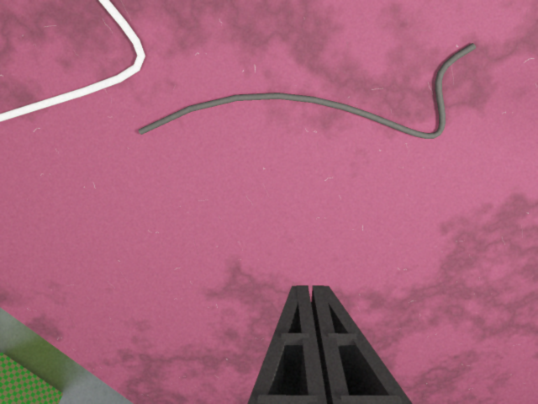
Looking down the gripper's axis, how far ahead of the tips is the spot at pixel (427,128)?
8.2 inches
Quick one: fingertip distance to the spot at pixel (30,61)?
10.7 inches
Tool tip moves 4 inches along its heading. Still short of the spot at pixel (204,164) afterwards?
Yes
am i left of the spot at pixel (204,164)
No
Determine whether the spot at pixel (427,128) is positioned to the right of the gripper in the frame.
Yes
